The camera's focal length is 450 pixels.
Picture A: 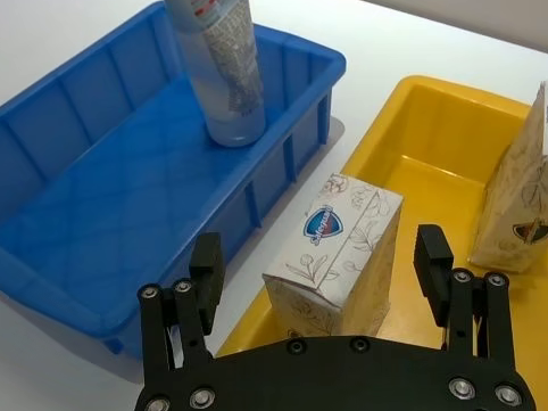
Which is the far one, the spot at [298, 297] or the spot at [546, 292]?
spot at [546, 292]

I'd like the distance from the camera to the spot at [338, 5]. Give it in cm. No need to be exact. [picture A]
48

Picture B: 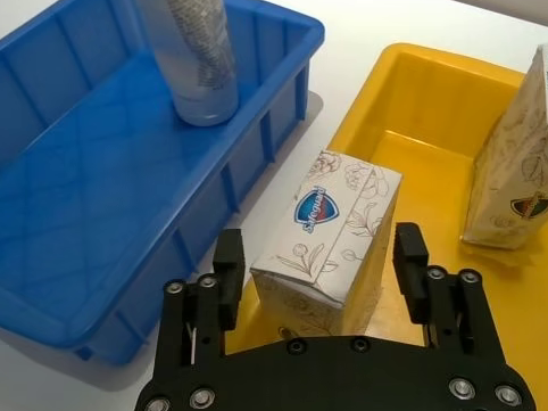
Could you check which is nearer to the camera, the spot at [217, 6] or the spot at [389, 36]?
spot at [217, 6]

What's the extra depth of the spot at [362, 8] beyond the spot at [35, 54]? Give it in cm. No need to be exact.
10

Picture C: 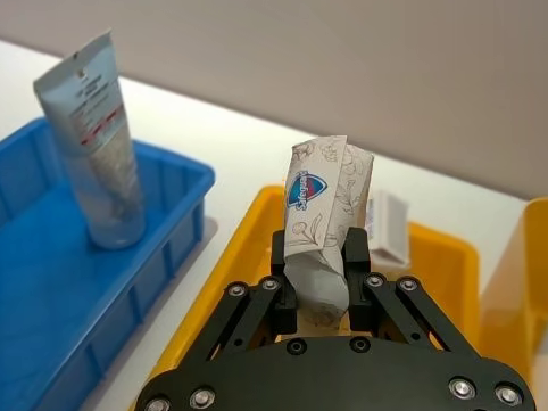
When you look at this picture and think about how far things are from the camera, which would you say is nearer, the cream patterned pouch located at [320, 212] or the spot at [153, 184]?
cream patterned pouch located at [320, 212]

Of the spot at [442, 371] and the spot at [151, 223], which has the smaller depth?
spot at [442, 371]

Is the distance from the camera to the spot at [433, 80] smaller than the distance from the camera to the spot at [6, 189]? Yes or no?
no

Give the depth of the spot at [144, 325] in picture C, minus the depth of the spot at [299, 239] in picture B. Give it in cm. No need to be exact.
20

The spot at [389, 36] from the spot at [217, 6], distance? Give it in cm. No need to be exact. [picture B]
18

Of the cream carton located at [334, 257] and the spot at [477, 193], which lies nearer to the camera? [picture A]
cream carton located at [334, 257]

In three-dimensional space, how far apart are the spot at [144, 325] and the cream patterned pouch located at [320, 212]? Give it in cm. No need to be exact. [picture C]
24

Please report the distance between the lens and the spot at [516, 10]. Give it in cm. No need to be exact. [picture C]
39

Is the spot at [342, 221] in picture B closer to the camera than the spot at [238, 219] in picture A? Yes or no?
yes

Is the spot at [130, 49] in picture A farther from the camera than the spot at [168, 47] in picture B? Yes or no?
yes

